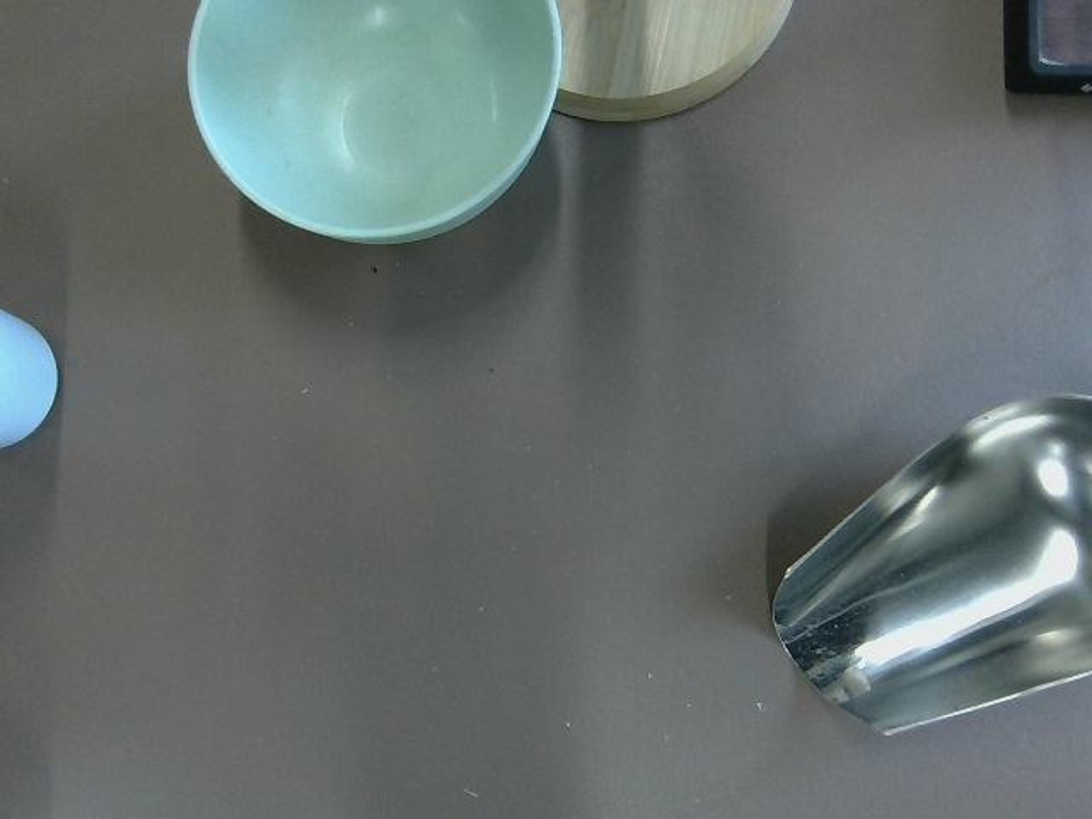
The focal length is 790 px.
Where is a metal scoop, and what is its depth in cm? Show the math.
Pixel: (954, 563)
Edges: (916, 459), (992, 706)
Apparent span = sqrt((992 - 916)**2 + (706 - 459)**2) = 258 px
True span ~ 9.8 cm
Distance = focal length * true span / apparent span = 790 * 9.8 / 258 = 30.0 cm
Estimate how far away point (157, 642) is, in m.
0.326
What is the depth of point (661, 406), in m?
0.325
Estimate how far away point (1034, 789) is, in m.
0.304
